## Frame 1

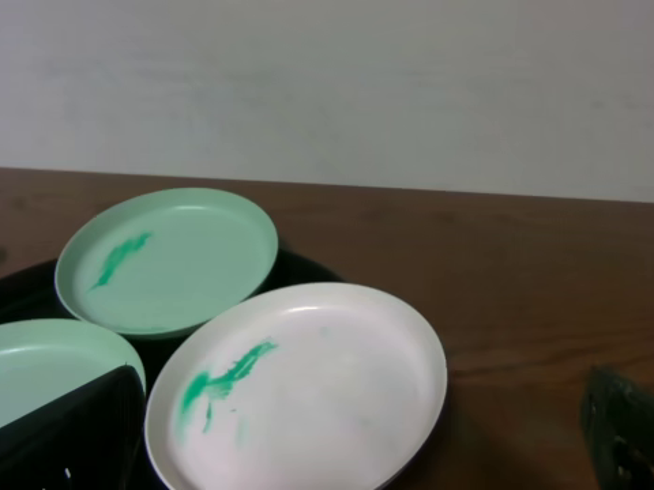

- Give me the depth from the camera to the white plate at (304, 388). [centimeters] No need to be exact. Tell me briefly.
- Roughly 29 cm.
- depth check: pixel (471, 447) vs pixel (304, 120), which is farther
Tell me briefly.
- Pixel (304, 120) lies farther out.
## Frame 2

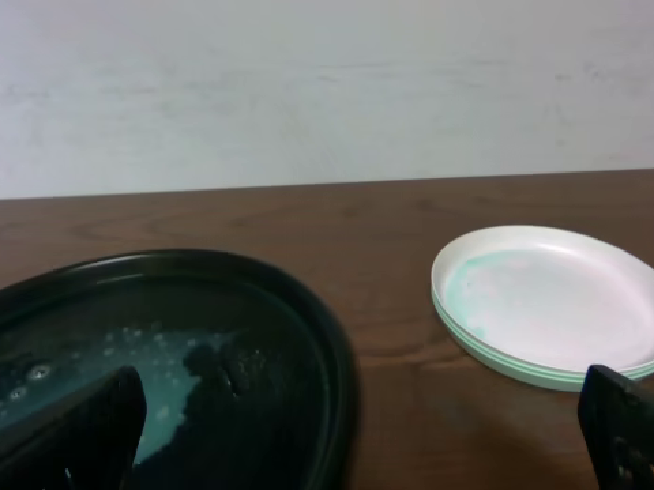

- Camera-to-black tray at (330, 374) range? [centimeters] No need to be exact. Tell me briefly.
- I'd say 31 cm.
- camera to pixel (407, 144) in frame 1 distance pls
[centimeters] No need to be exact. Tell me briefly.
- Around 58 cm.
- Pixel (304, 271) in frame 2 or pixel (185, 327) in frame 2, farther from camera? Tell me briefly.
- Pixel (304, 271) in frame 2 sits farther back.
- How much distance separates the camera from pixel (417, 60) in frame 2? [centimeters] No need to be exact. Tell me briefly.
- 53 cm, roughly.
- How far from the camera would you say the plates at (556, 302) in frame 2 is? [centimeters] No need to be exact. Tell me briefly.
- About 35 cm.
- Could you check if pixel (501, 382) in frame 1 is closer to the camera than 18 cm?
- no
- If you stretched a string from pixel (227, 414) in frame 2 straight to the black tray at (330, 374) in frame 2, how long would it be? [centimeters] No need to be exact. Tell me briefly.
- Close to 7 cm.
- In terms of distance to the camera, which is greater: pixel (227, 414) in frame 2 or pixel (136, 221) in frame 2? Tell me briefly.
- Pixel (136, 221) in frame 2 is further.
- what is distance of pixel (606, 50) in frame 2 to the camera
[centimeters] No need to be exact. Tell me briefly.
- Roughly 51 cm from the viewpoint.
